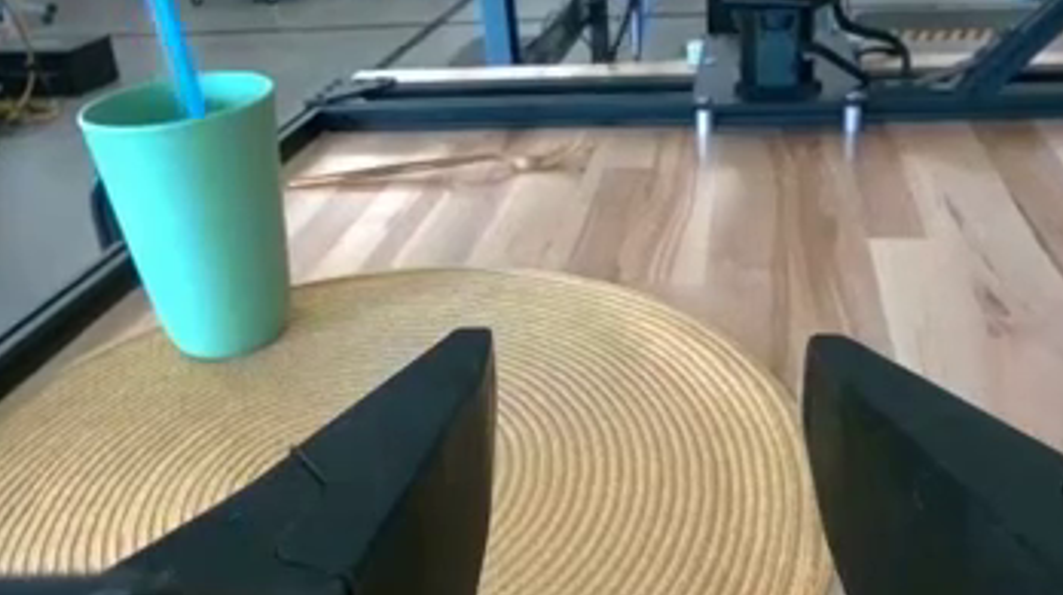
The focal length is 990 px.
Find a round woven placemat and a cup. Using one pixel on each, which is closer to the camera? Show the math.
Round woven placemat: pixel (655, 569), depth ≈ 32.5 cm
Cup: pixel (187, 172), depth ≈ 42.4 cm
Depths: 32.5 < 42.4
Closer to the camera: round woven placemat
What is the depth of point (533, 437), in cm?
39.6
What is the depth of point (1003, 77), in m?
0.701
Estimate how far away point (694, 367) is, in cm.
43.4
